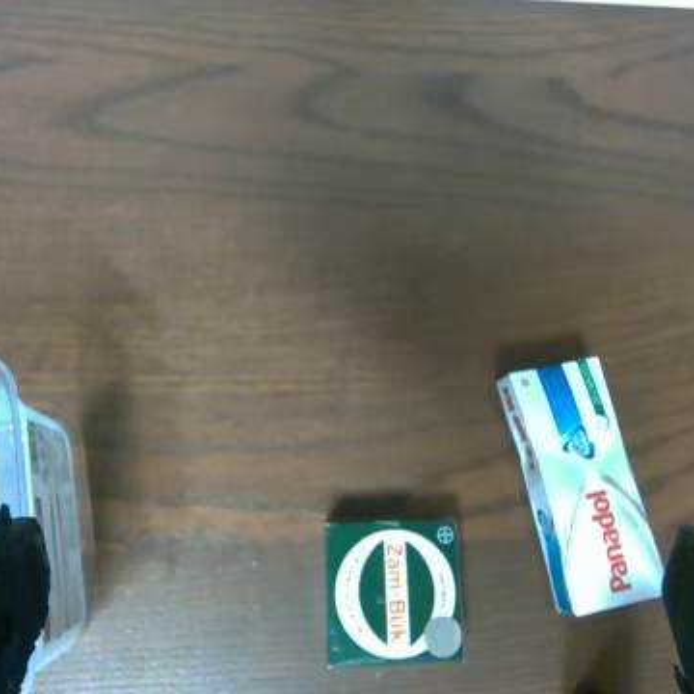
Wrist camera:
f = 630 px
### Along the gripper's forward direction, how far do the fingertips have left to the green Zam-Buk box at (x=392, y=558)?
0.151 meters.

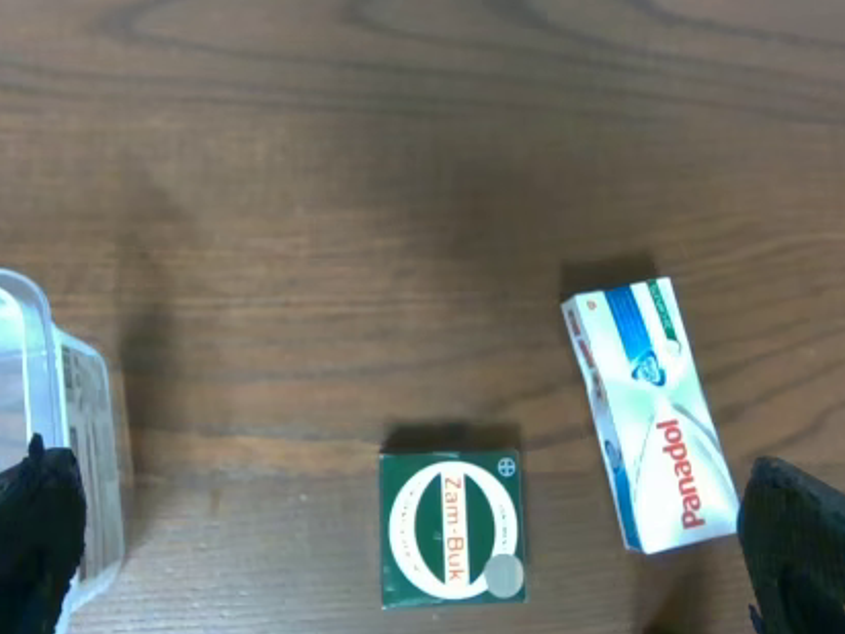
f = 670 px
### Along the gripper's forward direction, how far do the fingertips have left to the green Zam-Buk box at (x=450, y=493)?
0.150 meters.

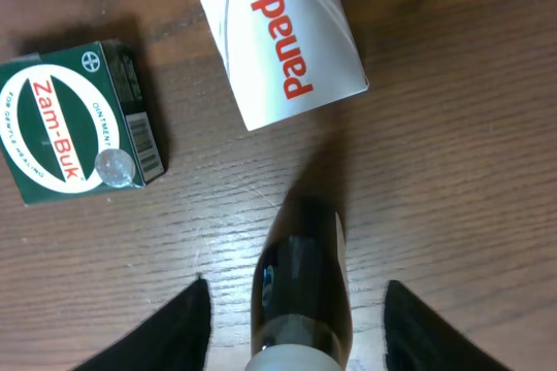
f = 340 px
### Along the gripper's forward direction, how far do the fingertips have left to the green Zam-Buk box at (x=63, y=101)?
0.069 meters.

